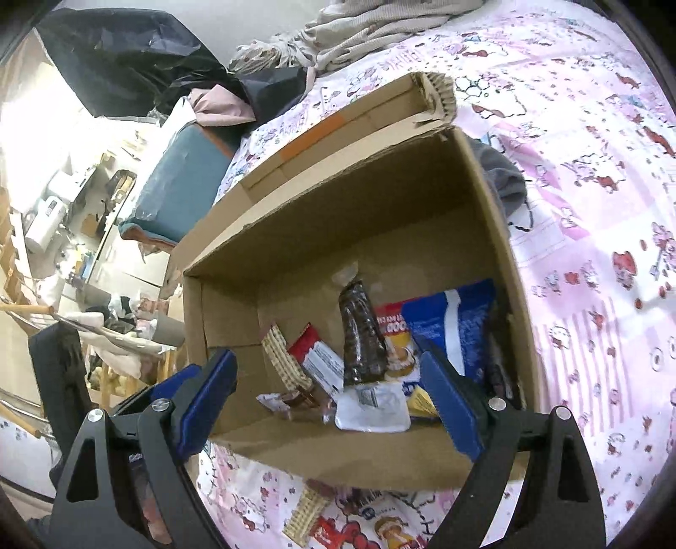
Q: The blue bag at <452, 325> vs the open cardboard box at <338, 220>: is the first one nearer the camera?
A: Yes
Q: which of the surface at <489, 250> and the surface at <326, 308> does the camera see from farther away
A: The surface at <326, 308>
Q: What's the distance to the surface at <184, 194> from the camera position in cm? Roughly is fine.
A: Around 57 cm
